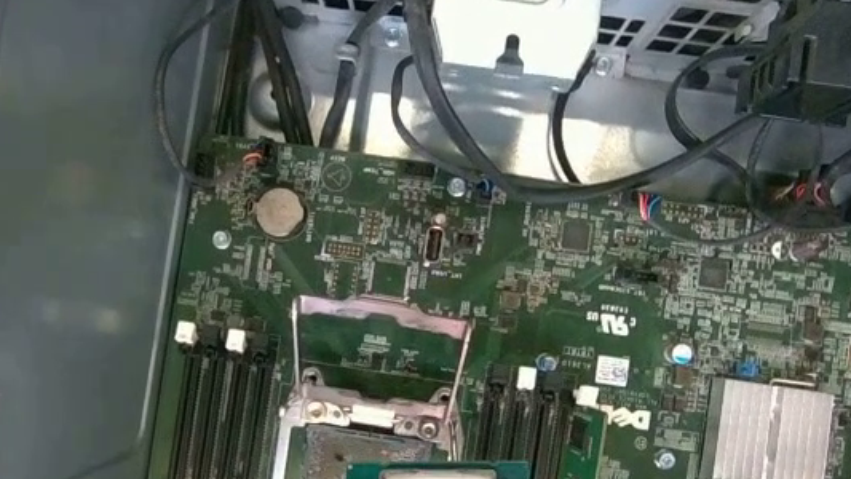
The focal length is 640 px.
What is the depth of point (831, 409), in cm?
24.9
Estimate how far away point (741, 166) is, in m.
0.254
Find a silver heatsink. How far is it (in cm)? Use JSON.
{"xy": [767, 431], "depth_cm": 24.7}
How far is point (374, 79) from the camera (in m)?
0.281
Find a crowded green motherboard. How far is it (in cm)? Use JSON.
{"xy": [612, 348], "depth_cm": 26.0}
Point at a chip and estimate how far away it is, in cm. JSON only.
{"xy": [575, 240], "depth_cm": 26.2}
